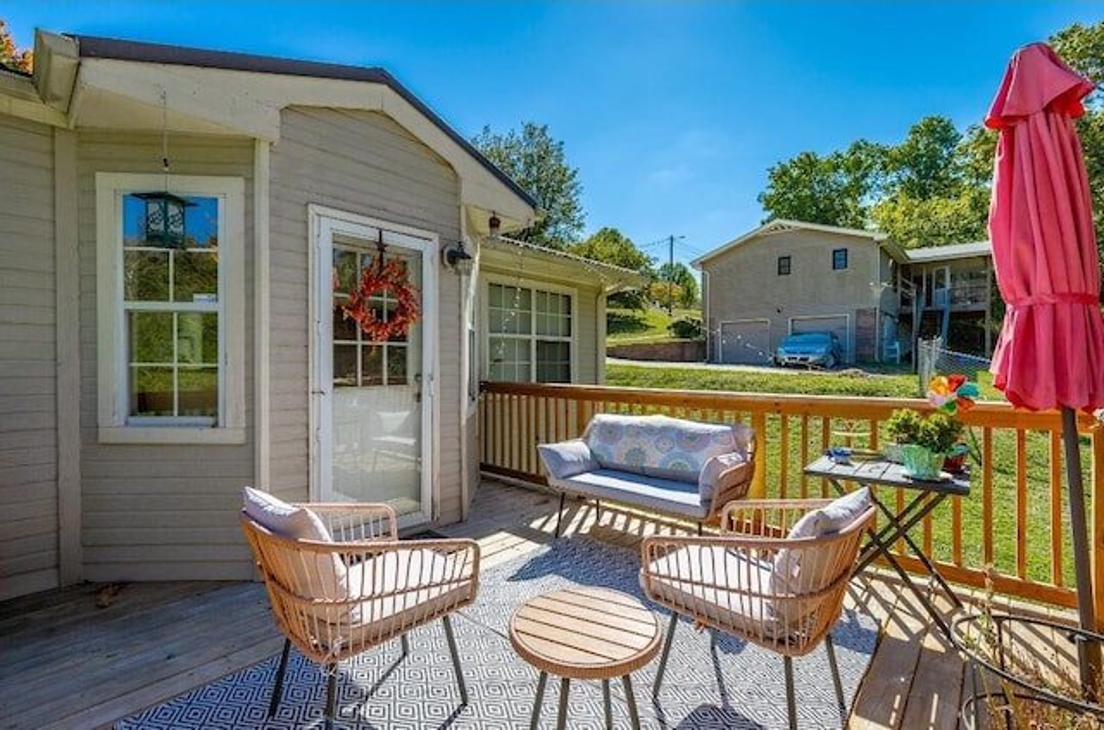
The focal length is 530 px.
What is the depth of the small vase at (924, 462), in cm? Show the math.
Edge pixels: (901, 460), (943, 460)
True size: about 22.9 cm
Size in pixels = 943 - 901 = 42 px
Depth = focal length * true size / size in pixels = 530 * 22.9 / 42 = 289.0 cm
